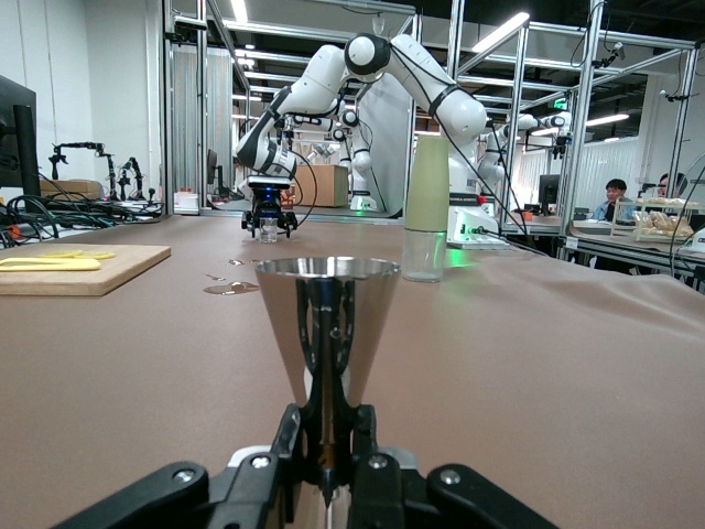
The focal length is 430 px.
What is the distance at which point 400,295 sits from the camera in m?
0.598

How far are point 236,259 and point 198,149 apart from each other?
182.1 cm

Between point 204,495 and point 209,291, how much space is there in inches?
18.82

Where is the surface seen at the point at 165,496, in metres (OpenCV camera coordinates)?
(-0.046, 0.054, 0.101)

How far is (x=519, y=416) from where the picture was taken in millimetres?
280

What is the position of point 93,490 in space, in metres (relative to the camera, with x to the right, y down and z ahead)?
(-0.120, 0.101, 0.193)

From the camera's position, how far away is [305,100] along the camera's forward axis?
115.1 centimetres

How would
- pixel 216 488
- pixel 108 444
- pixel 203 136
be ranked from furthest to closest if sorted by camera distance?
1. pixel 203 136
2. pixel 108 444
3. pixel 216 488

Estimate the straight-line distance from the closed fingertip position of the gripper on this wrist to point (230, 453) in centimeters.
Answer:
9.1

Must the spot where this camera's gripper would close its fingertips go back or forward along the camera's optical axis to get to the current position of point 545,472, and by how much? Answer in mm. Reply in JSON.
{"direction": "forward", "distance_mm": 59}

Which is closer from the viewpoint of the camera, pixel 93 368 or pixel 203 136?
pixel 93 368

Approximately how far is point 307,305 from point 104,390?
0.239 m

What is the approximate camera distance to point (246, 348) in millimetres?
371

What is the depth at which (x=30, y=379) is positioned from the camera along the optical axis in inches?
11.60

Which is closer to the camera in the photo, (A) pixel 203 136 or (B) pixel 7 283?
(B) pixel 7 283

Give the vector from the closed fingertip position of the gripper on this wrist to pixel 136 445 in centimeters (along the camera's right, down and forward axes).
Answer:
(-10.8, 3.3, 6.4)

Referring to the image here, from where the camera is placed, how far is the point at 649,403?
12.03 inches

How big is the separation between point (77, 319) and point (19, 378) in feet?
0.448

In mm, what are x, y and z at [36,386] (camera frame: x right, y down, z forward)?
(-215, 79, 285)

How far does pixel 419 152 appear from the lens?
0.685 meters

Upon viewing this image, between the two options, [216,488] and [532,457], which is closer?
[216,488]

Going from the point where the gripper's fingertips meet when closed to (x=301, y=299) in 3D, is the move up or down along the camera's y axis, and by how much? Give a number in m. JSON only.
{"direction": "up", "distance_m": 0.054}

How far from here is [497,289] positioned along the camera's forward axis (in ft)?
2.203

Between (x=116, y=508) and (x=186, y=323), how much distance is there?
1.156 ft

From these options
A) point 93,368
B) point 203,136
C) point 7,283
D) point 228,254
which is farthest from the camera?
point 203,136

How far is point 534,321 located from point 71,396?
0.460 m

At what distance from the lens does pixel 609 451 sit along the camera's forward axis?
0.245 m
